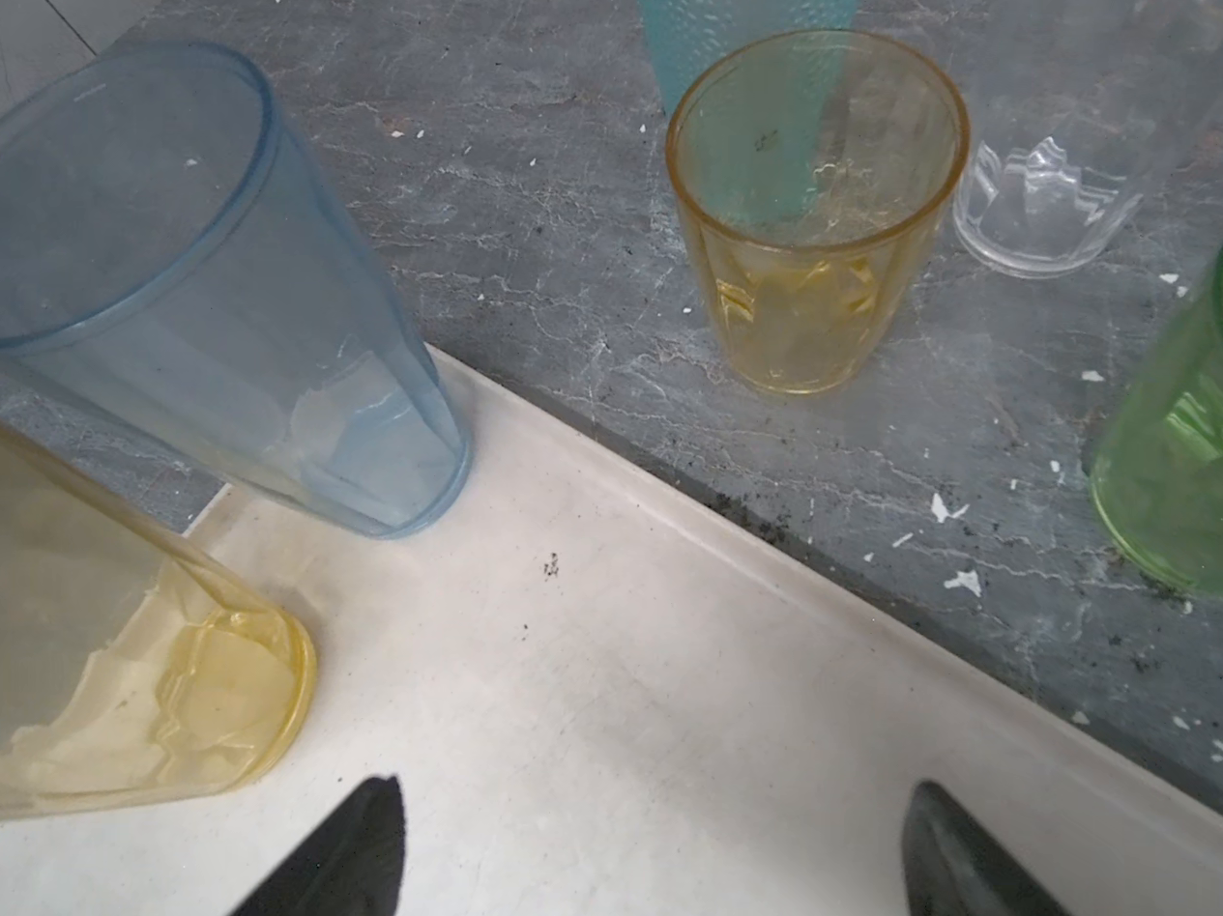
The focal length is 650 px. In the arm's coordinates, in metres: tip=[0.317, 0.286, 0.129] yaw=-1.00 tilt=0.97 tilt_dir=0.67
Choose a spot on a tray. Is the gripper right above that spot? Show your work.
Tray: pixel (655, 724)
Going straight down, the gripper lands at: (698, 810)
Gap right in the picture ≈ -0.013 m
Gap up in the picture ≈ 0.023 m
Picture right, in the arm's axes = (cos(yaw), sin(yaw)) = (cos(-1.00), sin(-1.00)) = (0.540, -0.841)
Picture up, in the arm's axes = (-sin(yaw), cos(yaw)) = (0.841, 0.540)
Move = gap right · picture right + gap up · picture up = -0.013 · (0.540, -0.841) + 0.023 · (0.841, 0.540) = (0.012, 0.023) m
New position = tip + move = (0.317, 0.286) + (0.012, 0.023) = (0.329, 0.309) m
Length of the move = √(0.012² + 0.023²) = 0.026 m
Lined up (within 0.02 m)? 0.026 ≥ 0.02, so no
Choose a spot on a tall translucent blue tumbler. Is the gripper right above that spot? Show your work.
Tall translucent blue tumbler: pixel (204, 261)
Going straight down, the gripper lands at: (698, 810)
Gap right in the picture ≈ -0.082 m
Gap up in the picture ≈ 0.088 m
Picture right, in the arm's axes = (cos(yaw), sin(yaw)) = (cos(-1.00), sin(-1.00)) = (0.540, -0.841)
Picture up, in the arm's axes = (-sin(yaw), cos(yaw)) = (0.841, 0.540)
Move = gap right · picture right + gap up · picture up = -0.082 · (0.540, -0.841) + 0.088 · (0.841, 0.540) = (0.030, 0.116) m
New position = tip + move = (0.317, 0.286) + (0.030, 0.116) = (0.347, 0.402) m
Length of the move = √(0.030² + 0.116²) = 0.120 m
Lined up (within 0.02 m)? 0.120 ≥ 0.02, so no
